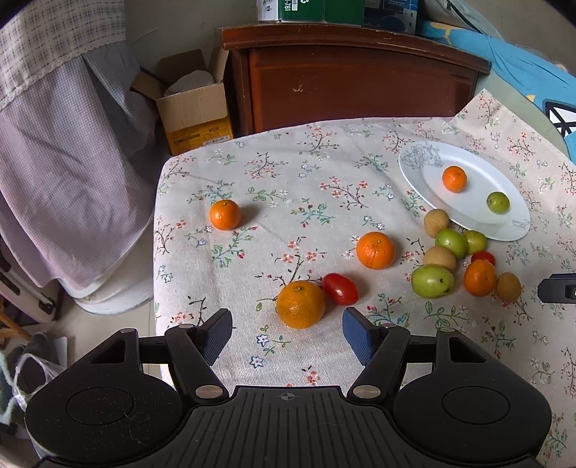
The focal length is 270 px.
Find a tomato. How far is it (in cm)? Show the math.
Pixel: (340, 287)
Edge pixels: (326, 275), (354, 303)
Span in the image = sqrt((354 - 326)^2 + (303 - 275)^2) = 40 px
Actual span: about 3.1 cm
Distance = focal length * actual span / span in the image = 270 * 3.1 / 40 = 20.9 cm
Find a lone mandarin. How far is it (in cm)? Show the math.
Pixel: (225, 215)
Edge pixels: (208, 215), (242, 215)
Span in the image = 242 - 208 = 34 px
Actual span: about 3.2 cm
Distance = focal length * actual span / span in the image = 270 * 3.2 / 34 = 25.4 cm
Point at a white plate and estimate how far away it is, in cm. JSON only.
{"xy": [424, 165], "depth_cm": 32.2}
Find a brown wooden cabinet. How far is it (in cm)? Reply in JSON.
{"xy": [352, 83], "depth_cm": 33.8}
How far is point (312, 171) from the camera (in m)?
0.316
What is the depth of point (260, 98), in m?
0.328
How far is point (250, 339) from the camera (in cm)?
18.3
